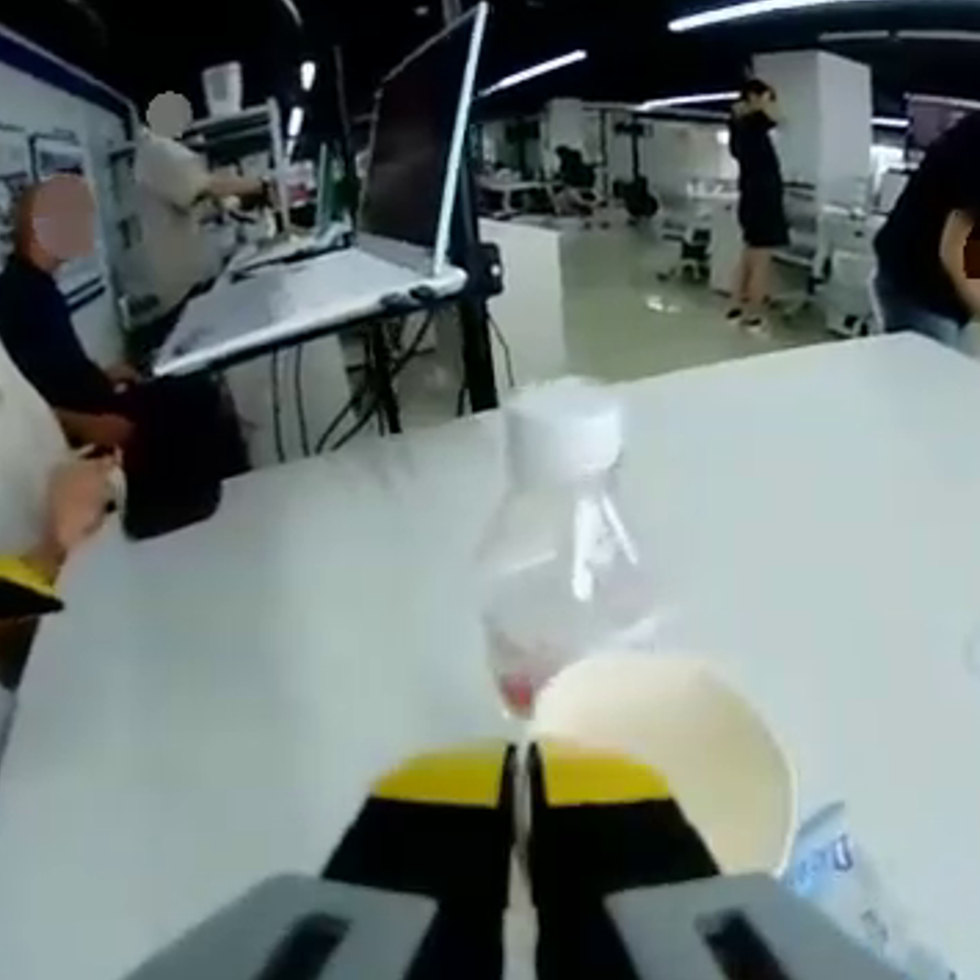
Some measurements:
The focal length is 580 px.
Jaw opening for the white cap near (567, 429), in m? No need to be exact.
Roughly 0.03 m

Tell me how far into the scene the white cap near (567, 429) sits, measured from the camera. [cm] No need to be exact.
Roughly 15 cm

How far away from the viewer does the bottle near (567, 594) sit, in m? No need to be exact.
Roughly 0.16 m

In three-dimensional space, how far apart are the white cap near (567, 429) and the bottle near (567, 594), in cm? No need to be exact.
Roughly 5 cm

